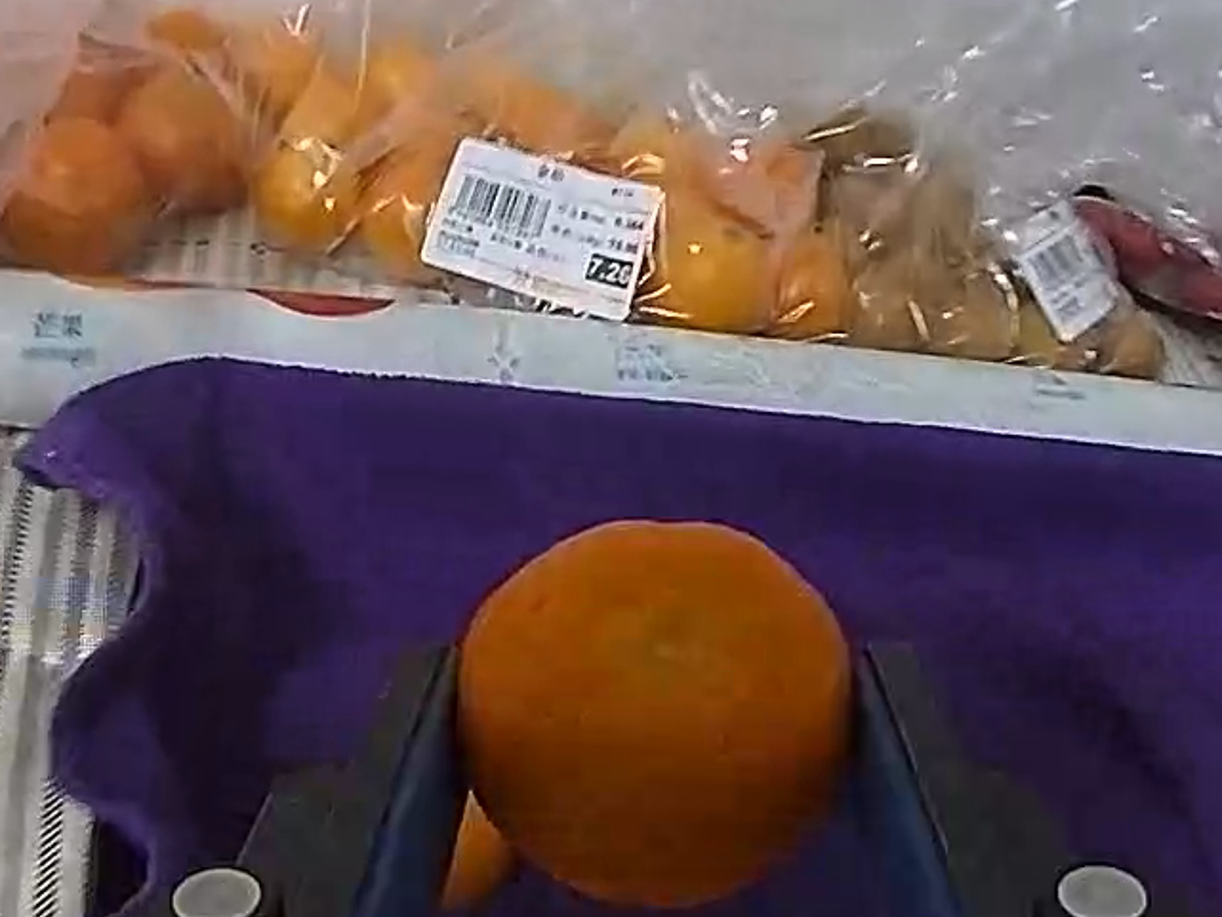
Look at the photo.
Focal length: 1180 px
To get the purple towel located at <1154, 639> over to the orange located at <656, 683>, would it have to go right or left in the image?

Left.

Estimate the width of the orange located at <656, 683>: is it above 70 mm? (yes/no)

No.

From the camera's point of view, does the orange located at <656, 683> need to move closer or farther to get to the purple towel located at <1154, 639>?

Farther.

